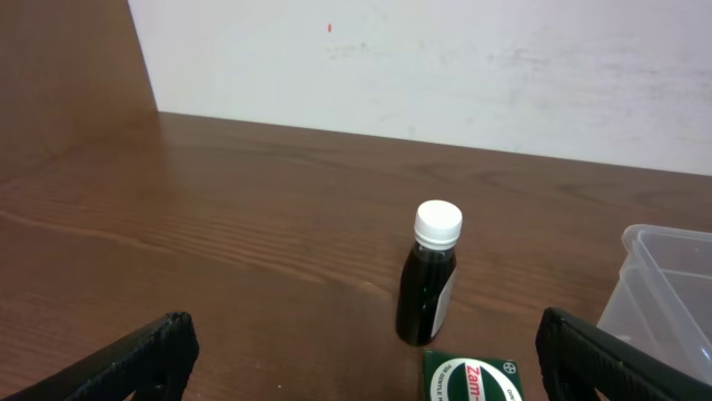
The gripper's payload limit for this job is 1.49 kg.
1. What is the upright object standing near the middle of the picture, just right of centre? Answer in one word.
Bottle
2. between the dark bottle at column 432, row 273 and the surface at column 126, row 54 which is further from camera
The surface at column 126, row 54
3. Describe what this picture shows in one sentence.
A gripper's two black fingers reach over a brown wooden surface holding a dark bottle with a white cap, a small green item with a printed label, and a clear plastic container at the right edge.
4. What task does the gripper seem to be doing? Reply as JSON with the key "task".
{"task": "approaching small items on a wooden surface, possibly to pick one up"}
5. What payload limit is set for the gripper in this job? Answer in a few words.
1.49 kg
